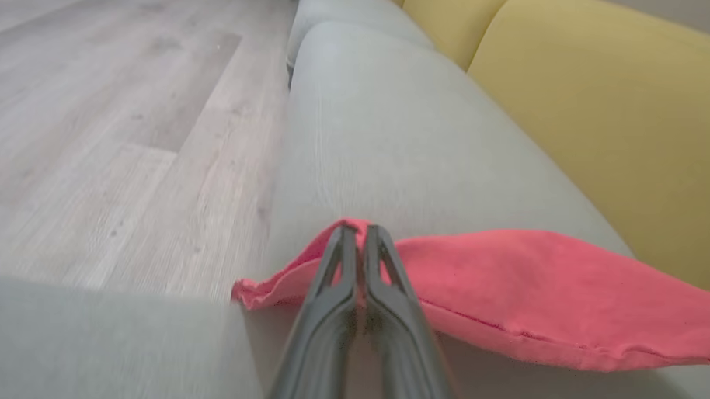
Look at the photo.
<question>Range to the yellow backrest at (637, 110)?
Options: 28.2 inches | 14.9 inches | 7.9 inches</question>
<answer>28.2 inches</answer>
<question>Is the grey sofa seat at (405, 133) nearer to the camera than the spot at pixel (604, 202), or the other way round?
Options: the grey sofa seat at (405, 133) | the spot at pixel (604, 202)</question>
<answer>the grey sofa seat at (405, 133)</answer>
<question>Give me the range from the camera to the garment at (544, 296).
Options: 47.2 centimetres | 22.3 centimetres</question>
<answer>22.3 centimetres</answer>
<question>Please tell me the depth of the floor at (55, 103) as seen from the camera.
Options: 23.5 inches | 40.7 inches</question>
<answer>40.7 inches</answer>
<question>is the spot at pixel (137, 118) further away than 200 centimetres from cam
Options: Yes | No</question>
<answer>No</answer>
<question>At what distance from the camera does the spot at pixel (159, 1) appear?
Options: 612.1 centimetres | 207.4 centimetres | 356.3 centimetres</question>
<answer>207.4 centimetres</answer>
